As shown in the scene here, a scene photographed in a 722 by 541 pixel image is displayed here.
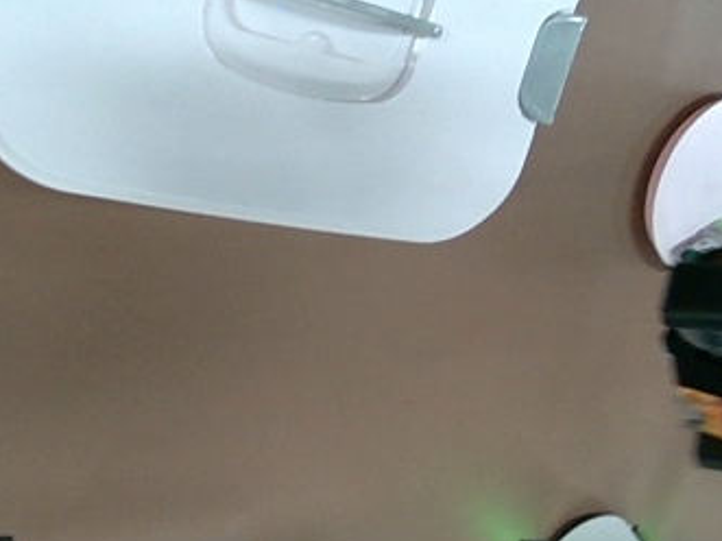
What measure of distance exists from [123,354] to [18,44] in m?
0.299

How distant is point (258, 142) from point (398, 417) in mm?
393

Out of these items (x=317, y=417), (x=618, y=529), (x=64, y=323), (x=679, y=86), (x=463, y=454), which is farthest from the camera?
(x=618, y=529)

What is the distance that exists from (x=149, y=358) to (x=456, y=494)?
14.38 inches

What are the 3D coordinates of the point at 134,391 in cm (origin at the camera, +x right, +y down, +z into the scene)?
(-17.0, 9.1, 62.6)

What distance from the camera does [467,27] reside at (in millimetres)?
463

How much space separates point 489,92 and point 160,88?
0.190 meters

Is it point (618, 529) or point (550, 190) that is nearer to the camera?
point (550, 190)

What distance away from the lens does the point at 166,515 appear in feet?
2.236

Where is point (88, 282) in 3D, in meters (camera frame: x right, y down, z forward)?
(-0.189, 0.008, 0.578)

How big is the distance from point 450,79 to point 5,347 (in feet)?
1.136

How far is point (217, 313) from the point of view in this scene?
2.080ft

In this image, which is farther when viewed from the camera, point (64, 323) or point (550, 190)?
point (550, 190)

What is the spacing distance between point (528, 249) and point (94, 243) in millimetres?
382

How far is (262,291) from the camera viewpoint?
25.41 inches

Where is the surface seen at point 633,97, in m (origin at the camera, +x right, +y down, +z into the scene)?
(0.238, -0.152, 0.752)

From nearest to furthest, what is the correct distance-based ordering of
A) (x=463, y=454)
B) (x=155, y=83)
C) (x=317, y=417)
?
(x=155, y=83) → (x=317, y=417) → (x=463, y=454)

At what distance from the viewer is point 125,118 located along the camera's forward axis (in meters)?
0.394

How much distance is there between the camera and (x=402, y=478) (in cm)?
79.3

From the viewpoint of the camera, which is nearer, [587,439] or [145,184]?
[145,184]

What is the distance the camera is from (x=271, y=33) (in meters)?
0.415

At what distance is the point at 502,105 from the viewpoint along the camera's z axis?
1.612ft

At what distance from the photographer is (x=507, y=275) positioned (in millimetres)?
761
